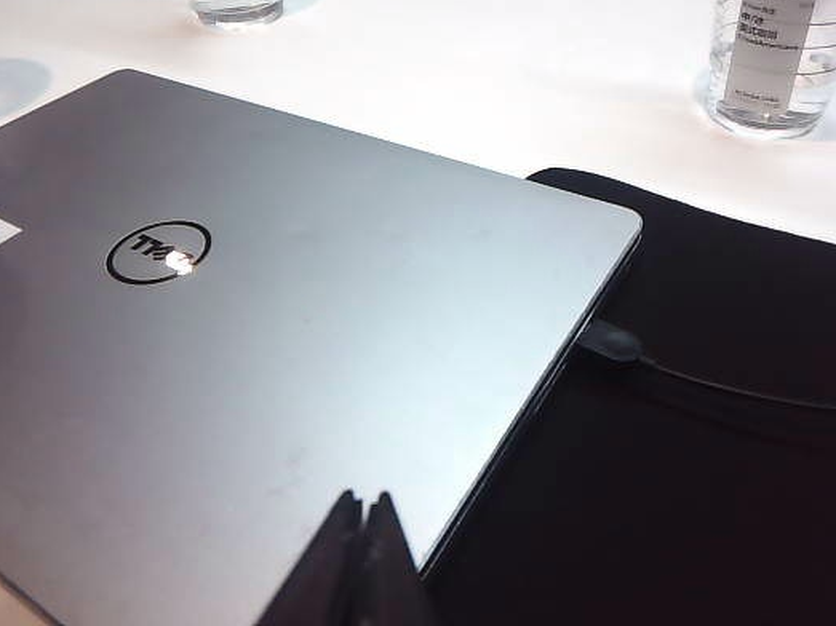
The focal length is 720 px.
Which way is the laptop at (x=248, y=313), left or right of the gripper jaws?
left
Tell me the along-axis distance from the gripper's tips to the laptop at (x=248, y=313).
14.7 cm
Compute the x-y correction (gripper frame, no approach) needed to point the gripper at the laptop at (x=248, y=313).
left by 6.3 cm, down by 7.9 cm
